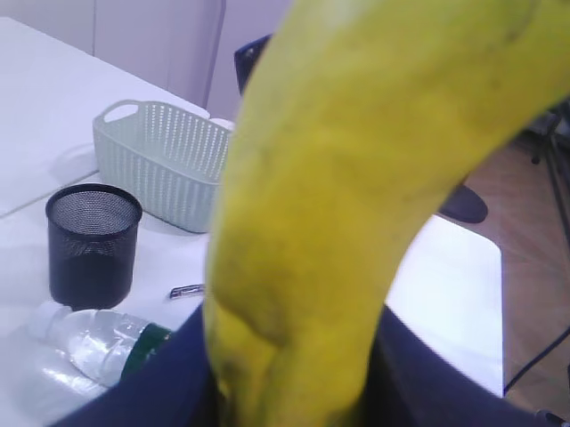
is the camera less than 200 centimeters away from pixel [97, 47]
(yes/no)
yes

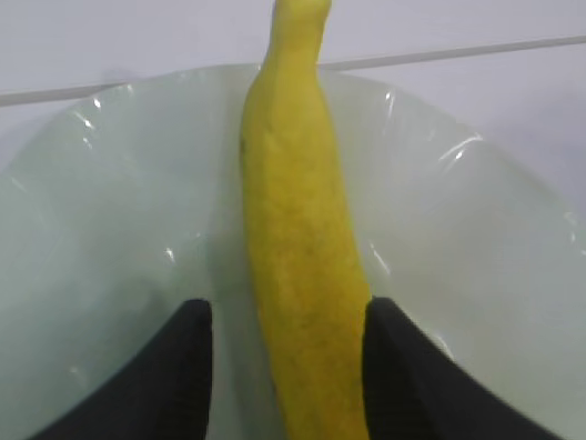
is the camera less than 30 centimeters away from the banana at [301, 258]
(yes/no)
yes

